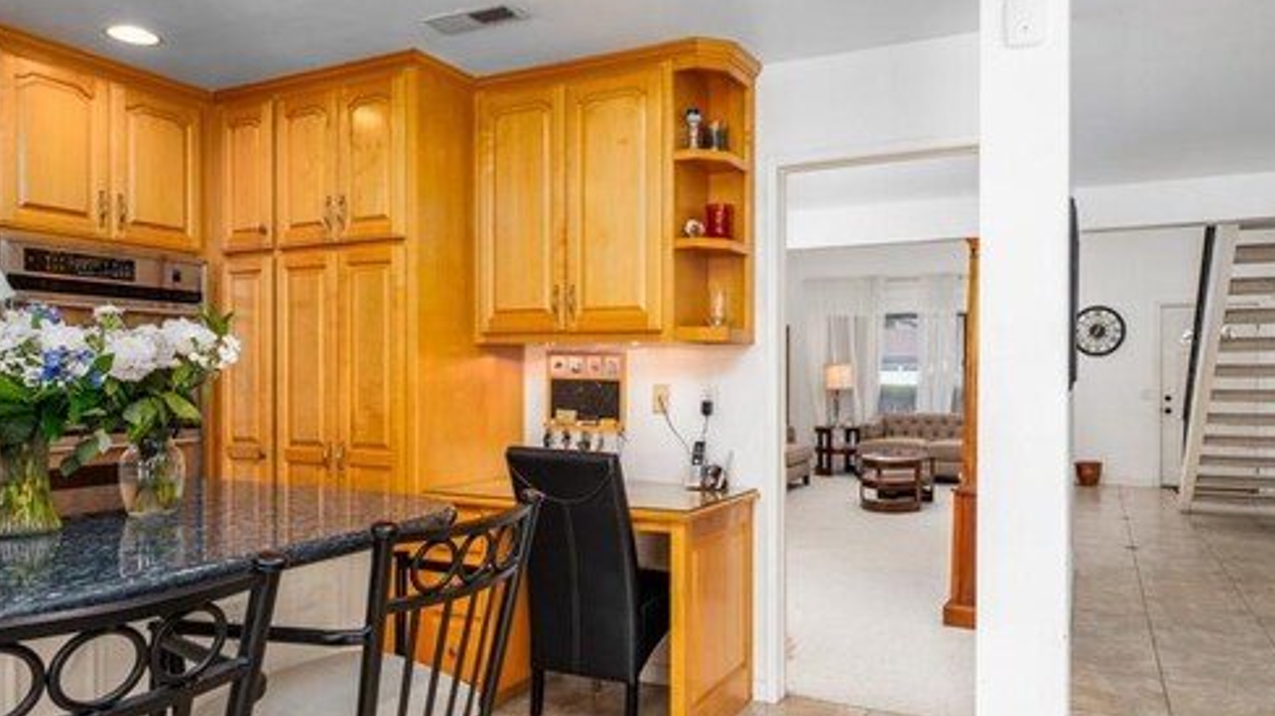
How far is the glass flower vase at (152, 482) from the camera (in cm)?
175.1
